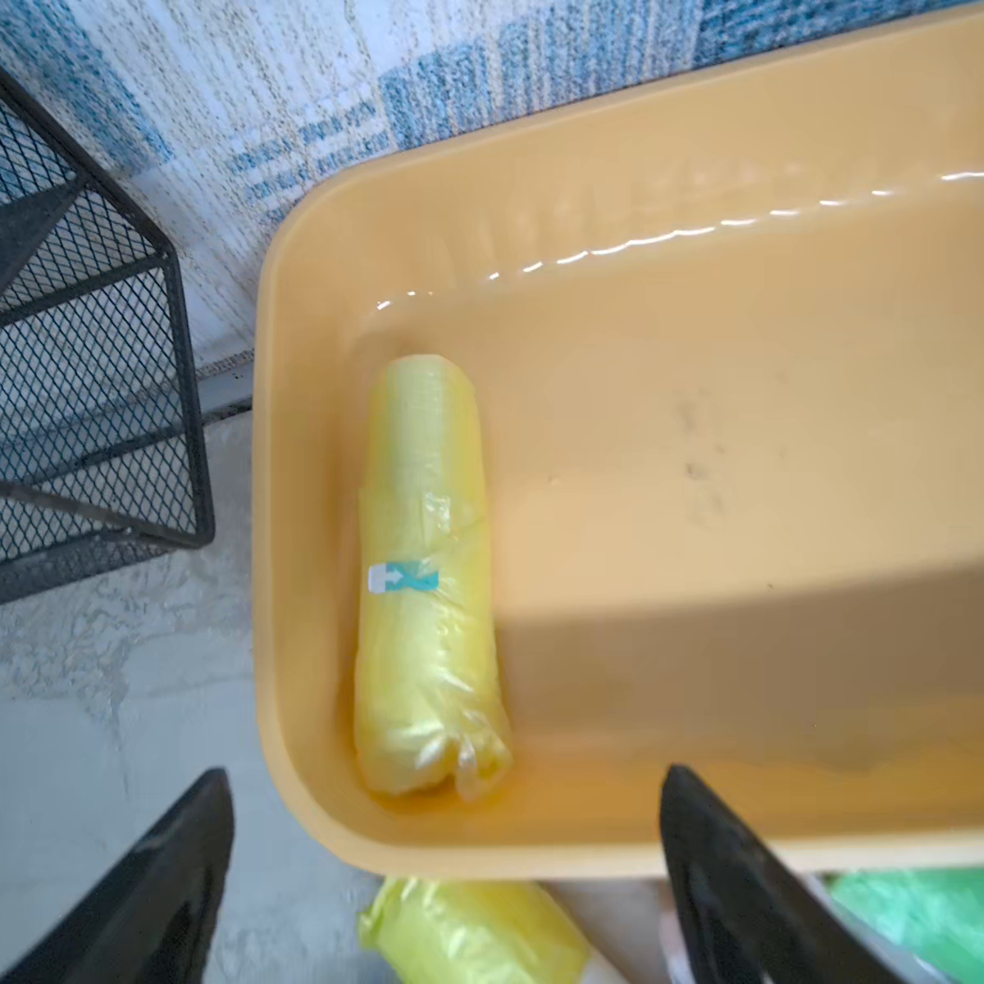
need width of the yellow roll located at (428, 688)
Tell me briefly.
1.9 inches wide.

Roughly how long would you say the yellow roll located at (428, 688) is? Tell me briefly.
I make the yellow roll located at (428, 688) about 5.9 inches.

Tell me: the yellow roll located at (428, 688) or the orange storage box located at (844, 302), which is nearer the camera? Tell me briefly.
the yellow roll

